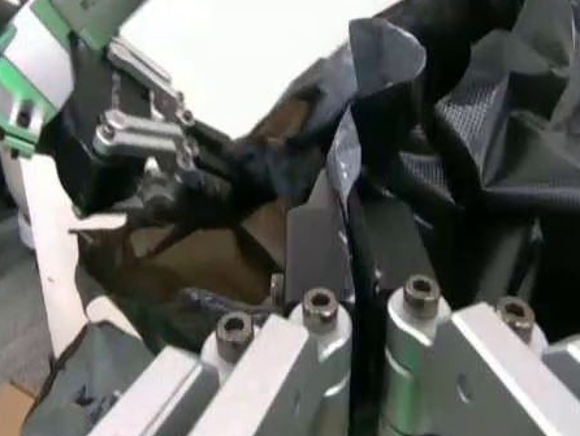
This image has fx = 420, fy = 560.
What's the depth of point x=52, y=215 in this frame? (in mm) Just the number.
675

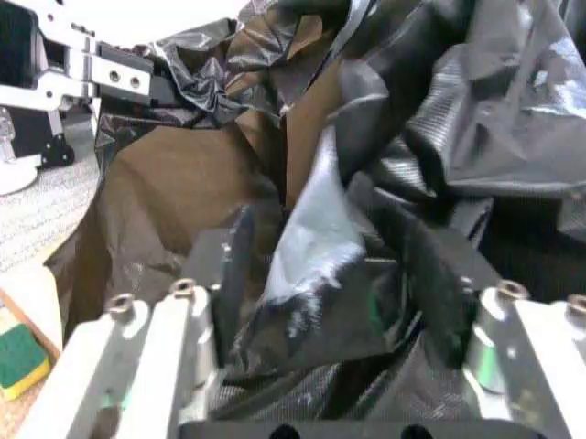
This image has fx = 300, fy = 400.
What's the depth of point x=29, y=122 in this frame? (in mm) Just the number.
951

